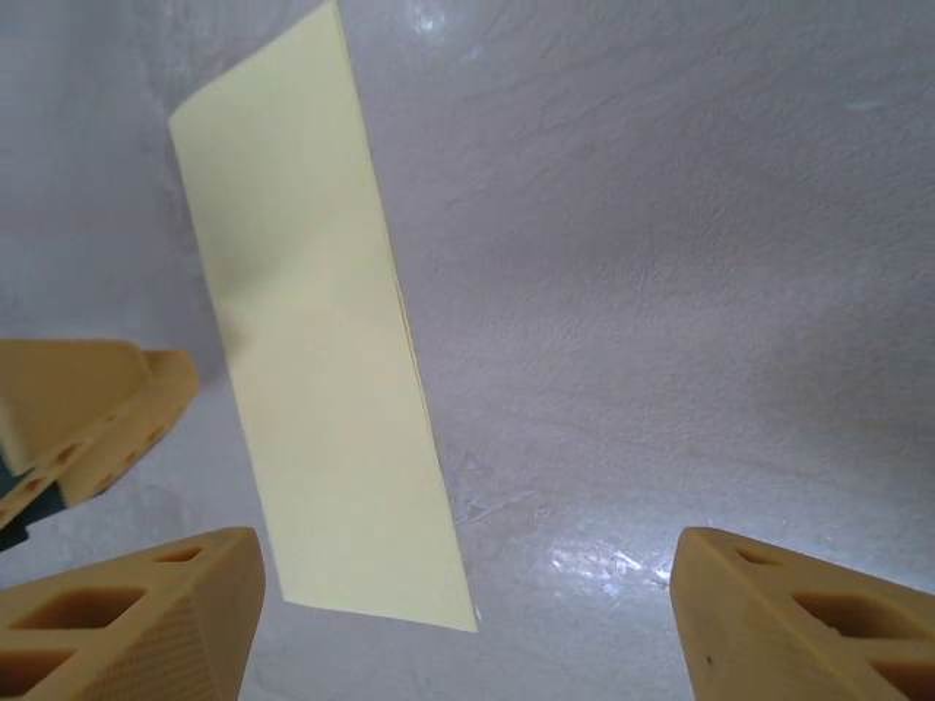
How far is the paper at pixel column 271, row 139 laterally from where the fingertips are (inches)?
Left 2.7 in
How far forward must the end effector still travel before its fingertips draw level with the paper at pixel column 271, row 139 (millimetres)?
140 mm
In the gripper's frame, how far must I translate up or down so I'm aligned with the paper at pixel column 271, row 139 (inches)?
Up 1.9 in
